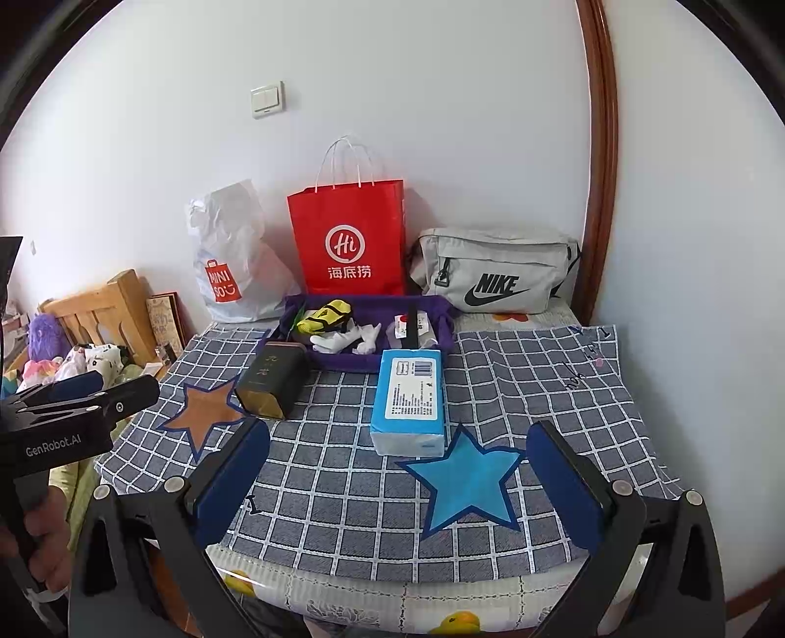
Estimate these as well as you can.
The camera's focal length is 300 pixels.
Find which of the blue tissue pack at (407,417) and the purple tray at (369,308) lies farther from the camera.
purple tray

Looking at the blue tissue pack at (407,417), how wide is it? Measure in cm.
8.8

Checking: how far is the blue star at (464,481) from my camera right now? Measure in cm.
33.2

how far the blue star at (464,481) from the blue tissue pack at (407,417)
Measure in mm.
109

